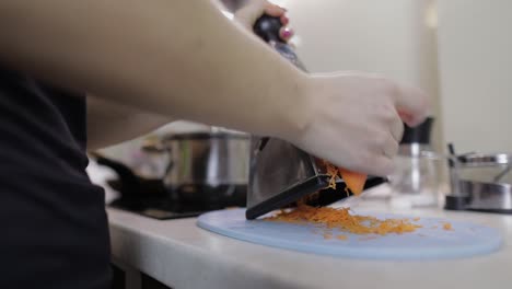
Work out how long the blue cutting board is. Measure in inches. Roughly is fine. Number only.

12

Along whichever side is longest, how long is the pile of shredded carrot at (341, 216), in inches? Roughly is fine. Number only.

7

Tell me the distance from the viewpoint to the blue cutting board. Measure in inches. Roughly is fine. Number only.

22

